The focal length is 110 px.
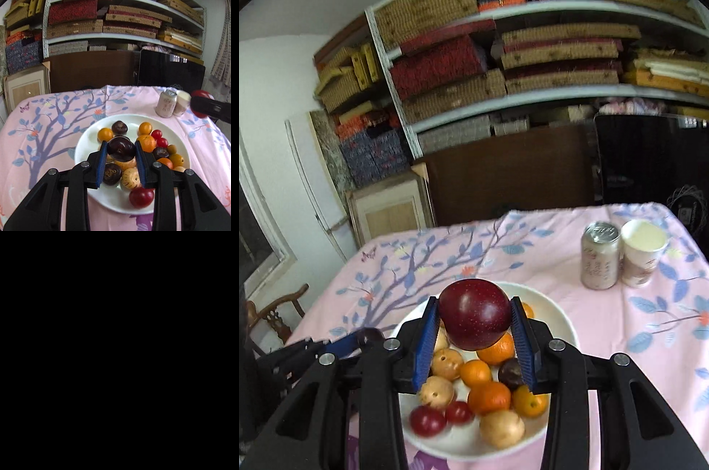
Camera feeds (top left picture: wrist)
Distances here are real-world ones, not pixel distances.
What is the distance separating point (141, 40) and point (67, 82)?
833 mm

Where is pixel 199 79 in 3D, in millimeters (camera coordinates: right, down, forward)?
(1090, -478, 1074)

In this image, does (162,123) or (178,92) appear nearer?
(162,123)

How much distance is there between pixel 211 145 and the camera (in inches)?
9.61

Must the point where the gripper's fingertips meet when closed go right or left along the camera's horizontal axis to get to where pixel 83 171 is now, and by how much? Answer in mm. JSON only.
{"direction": "left", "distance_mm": 30}

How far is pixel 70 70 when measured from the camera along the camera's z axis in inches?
35.40

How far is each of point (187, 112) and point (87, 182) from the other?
18.08 inches

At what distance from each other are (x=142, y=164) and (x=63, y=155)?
0.217m

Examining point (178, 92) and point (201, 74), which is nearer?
point (178, 92)

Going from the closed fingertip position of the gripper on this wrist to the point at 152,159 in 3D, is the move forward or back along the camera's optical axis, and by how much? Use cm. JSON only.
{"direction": "back", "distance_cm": 4.7}

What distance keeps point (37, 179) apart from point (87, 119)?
0.759 feet

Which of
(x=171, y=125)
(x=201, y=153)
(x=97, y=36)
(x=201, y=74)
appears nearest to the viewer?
(x=201, y=153)

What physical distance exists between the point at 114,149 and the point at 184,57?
1.361 meters

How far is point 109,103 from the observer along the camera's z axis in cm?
41.1

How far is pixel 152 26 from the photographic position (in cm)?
77.2

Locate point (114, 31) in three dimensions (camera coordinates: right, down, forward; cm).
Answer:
(-1.4, -77.0, 78.7)

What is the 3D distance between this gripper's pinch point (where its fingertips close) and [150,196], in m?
0.102

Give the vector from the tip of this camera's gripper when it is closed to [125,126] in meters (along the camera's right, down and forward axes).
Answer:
(0.021, -0.008, 0.158)

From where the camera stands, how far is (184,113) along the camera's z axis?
0.386m

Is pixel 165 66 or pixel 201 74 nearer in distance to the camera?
pixel 165 66

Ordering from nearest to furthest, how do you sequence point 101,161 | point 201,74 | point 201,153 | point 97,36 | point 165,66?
point 101,161
point 201,153
point 97,36
point 165,66
point 201,74

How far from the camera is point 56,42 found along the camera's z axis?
2.528 feet

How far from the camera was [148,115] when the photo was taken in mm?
373

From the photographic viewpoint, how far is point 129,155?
10.5cm

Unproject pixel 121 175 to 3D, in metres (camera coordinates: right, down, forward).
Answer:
(0.009, 0.107, 0.175)

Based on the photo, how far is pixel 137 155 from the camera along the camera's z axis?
97mm

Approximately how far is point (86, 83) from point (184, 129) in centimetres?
92.1
